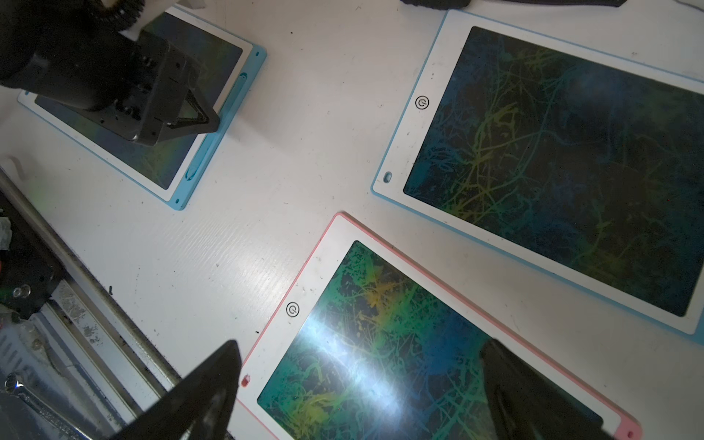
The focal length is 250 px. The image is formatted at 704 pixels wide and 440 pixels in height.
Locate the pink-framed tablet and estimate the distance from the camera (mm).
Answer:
(323,247), 232 mm

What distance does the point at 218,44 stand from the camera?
0.910ft

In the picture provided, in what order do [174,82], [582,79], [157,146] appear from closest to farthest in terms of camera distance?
[174,82] → [582,79] → [157,146]

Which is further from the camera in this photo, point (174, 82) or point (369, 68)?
point (369, 68)

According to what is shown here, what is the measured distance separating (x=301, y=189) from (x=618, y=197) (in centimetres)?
27.2

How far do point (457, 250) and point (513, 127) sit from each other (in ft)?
0.378

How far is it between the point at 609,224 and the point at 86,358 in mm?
503

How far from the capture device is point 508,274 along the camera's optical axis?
208 millimetres

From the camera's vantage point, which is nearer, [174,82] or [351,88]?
[174,82]

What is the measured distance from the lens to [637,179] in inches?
7.95

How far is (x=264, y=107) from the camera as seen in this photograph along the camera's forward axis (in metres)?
0.260

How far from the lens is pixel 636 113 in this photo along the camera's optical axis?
0.684 ft

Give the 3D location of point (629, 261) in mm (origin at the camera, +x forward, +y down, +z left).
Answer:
(196, 33, -219)

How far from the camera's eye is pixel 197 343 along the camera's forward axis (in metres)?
0.239

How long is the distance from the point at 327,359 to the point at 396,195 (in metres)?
0.151

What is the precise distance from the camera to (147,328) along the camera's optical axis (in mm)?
248

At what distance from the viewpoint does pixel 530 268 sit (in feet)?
0.678

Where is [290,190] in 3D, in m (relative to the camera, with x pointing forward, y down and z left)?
(0.245, -0.025, 0.063)
